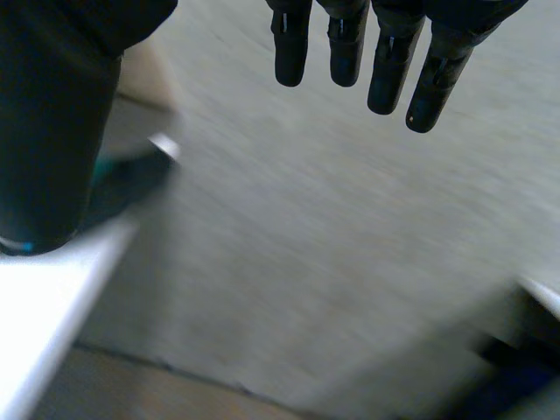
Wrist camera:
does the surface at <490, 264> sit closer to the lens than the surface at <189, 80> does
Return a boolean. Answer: False
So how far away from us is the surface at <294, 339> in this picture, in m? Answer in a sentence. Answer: The surface at <294, 339> is at a depth of 0.989 m.
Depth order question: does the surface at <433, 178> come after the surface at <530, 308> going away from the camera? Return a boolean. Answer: False
